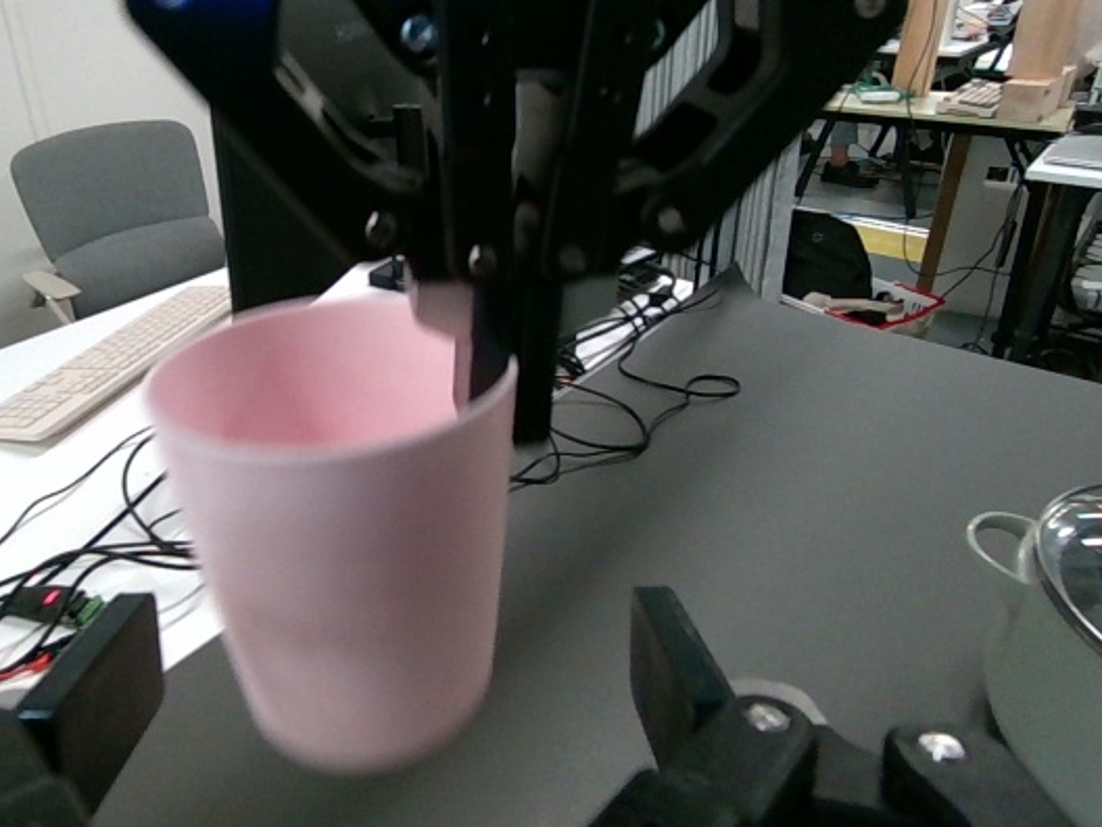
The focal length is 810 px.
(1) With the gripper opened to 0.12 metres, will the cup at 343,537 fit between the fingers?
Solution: Yes.
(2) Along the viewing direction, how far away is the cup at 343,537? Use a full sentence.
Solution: From where the picture was taken, the cup at 343,537 is about 16.1 centimetres away.
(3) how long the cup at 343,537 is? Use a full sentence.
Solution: The estimated length of the cup at 343,537 is 11.8 centimetres.
